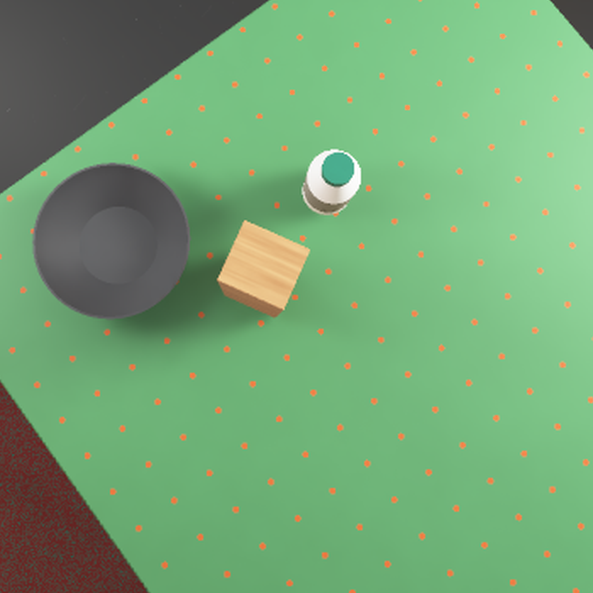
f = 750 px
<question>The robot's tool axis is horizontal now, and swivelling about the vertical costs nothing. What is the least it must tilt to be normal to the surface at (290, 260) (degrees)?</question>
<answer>90 degrees</answer>
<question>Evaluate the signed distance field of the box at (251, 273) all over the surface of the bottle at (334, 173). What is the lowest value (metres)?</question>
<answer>0.07 m</answer>
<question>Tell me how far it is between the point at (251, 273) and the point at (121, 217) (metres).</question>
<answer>0.24 m</answer>
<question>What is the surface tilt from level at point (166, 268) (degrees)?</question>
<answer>47 degrees</answer>
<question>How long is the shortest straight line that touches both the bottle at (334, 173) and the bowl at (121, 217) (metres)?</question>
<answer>0.12 m</answer>
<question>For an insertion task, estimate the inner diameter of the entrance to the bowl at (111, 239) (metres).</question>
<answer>0.15 m</answer>
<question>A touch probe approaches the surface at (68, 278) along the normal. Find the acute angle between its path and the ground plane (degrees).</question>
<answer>43 degrees</answer>
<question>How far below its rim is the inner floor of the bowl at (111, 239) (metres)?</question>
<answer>0.04 m</answer>
